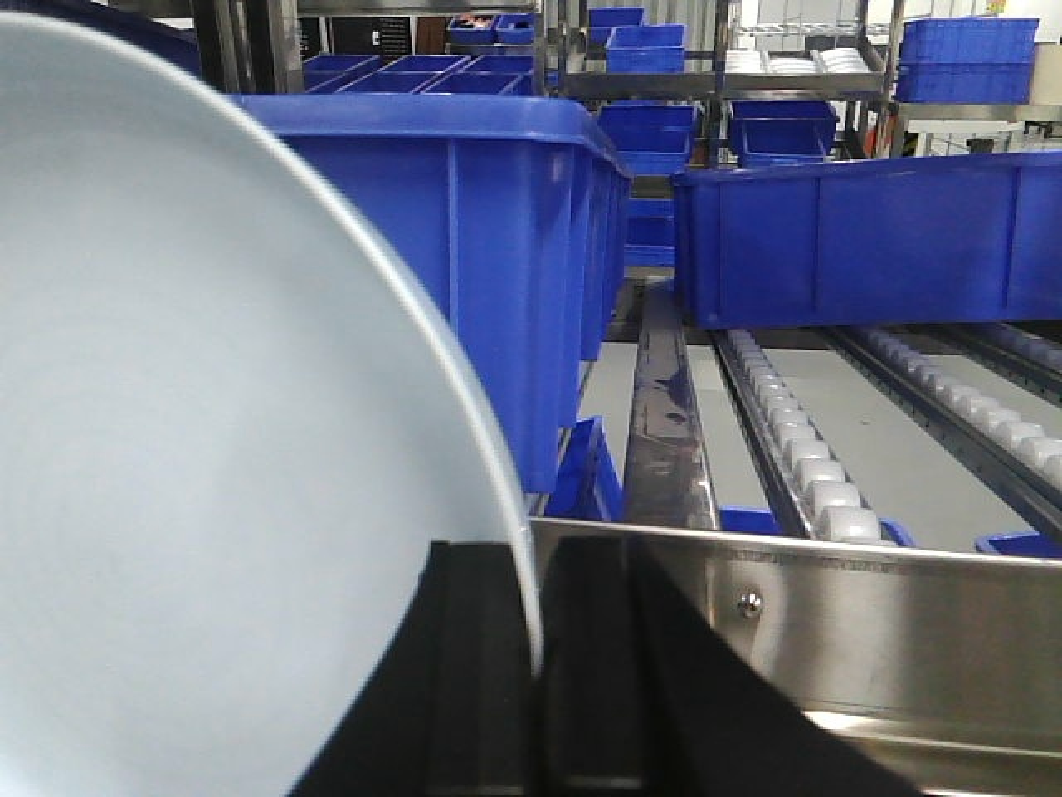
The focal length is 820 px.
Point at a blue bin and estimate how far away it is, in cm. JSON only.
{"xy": [913, 239], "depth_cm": 82.7}
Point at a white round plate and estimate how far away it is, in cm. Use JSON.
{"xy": [249, 424], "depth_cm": 13.9}
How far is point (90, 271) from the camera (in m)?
0.14
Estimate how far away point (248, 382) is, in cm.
13.7
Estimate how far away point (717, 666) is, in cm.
8.2
